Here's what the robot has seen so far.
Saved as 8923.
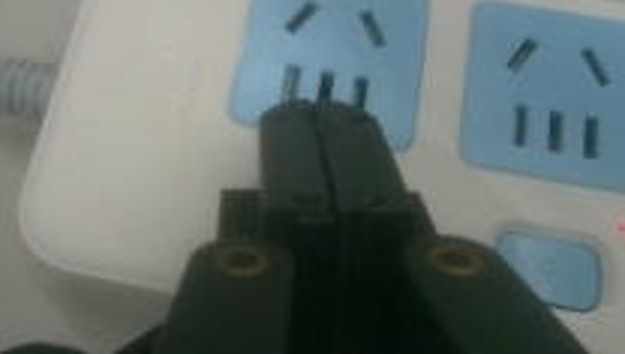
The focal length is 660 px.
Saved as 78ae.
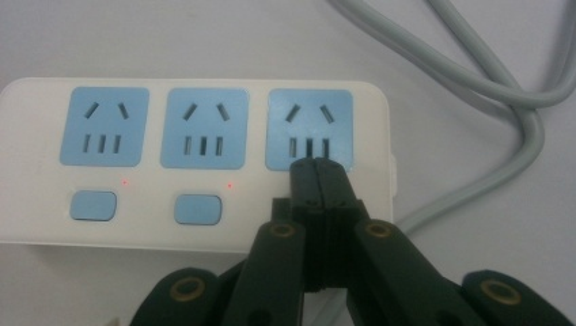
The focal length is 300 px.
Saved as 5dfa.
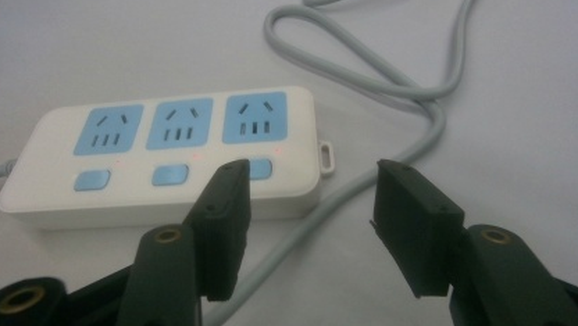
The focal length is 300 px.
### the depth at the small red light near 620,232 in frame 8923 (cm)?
11.8

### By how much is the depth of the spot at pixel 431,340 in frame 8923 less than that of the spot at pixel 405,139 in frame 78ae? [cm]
8.0

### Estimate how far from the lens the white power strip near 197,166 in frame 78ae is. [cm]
11.6

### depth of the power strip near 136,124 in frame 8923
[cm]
11.6

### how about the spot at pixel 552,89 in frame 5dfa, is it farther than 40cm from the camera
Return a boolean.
false

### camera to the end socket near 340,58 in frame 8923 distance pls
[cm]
12.2

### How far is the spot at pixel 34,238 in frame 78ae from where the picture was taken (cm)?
11.3

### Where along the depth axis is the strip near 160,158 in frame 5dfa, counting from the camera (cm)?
15.6

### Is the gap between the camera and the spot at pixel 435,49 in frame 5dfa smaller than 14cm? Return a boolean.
false

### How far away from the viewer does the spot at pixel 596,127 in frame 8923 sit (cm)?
12.2

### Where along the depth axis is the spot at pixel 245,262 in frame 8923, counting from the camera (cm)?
7.4

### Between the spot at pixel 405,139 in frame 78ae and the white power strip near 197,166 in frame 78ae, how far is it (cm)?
10.0

